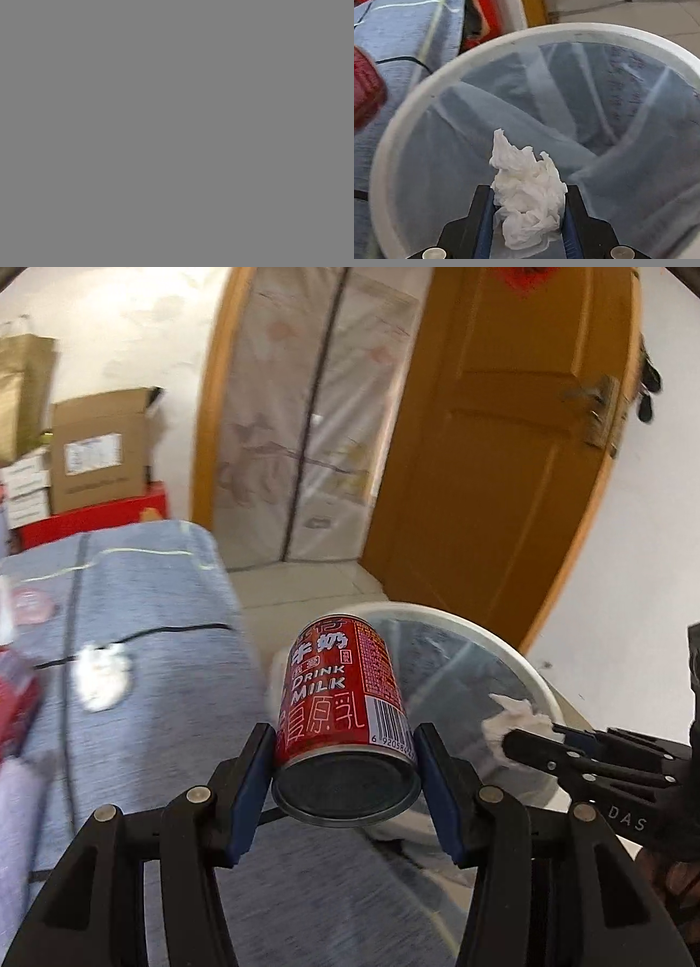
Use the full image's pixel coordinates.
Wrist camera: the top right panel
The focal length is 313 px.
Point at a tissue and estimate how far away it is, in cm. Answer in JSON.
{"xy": [527, 198], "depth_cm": 10.7}
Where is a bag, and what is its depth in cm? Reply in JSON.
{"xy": [654, 133], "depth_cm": 25.7}
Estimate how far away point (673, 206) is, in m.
0.197
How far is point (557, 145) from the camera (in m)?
0.332
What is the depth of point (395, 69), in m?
0.293
